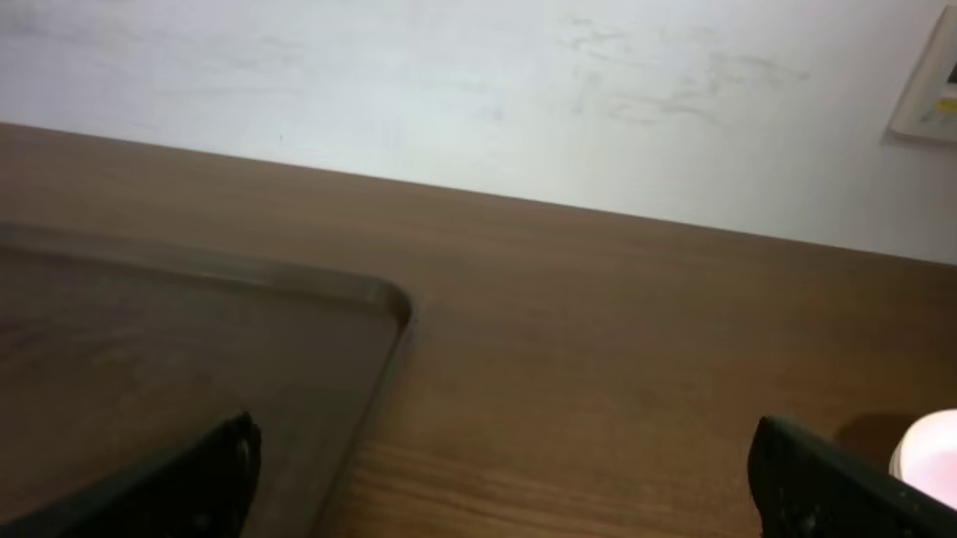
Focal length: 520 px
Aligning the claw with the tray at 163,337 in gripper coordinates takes 235 mm left and 129 mm down.
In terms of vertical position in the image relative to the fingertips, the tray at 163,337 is further up.
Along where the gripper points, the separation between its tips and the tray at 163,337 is 221 mm.
